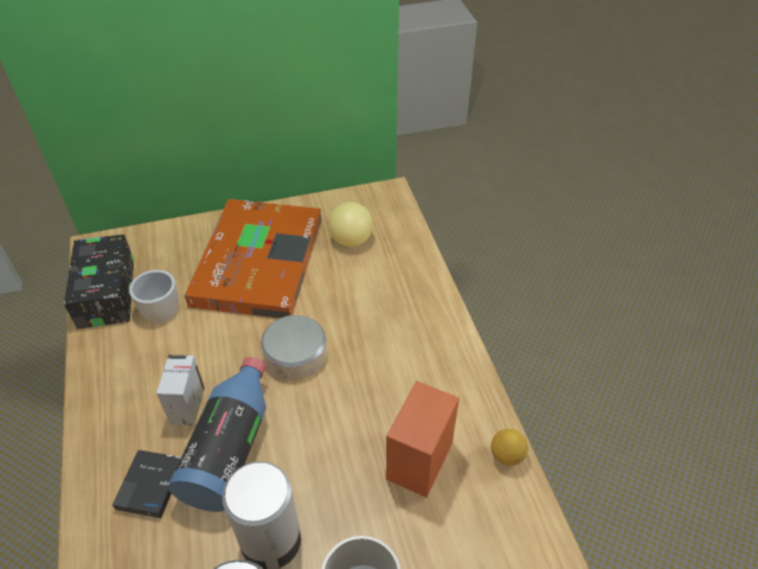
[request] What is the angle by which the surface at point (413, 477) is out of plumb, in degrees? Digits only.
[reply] 0
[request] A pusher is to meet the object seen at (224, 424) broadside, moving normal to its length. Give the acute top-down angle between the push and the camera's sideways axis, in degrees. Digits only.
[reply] 13
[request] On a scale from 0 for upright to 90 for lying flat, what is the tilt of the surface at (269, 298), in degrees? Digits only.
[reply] 89
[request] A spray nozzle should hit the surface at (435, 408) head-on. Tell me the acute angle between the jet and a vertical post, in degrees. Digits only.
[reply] 0
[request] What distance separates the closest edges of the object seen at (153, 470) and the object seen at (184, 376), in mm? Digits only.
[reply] 45
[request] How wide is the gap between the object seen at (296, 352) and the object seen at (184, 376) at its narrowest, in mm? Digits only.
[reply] 82
